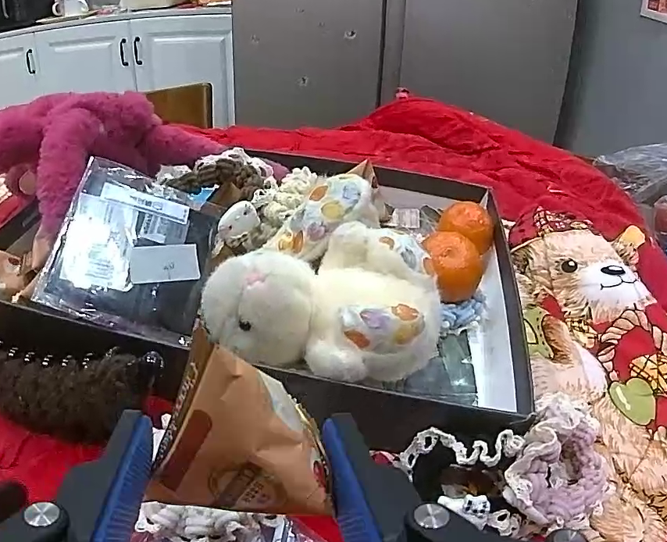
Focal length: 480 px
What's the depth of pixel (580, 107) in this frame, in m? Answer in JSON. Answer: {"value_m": 1.13}
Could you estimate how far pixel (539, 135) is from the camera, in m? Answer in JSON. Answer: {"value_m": 1.20}
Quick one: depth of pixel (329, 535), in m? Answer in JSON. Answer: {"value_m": 0.17}
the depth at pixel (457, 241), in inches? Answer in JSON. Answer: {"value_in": 10}
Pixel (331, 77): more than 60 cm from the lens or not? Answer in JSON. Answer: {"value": true}
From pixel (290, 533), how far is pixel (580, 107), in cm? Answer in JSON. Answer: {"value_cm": 131}
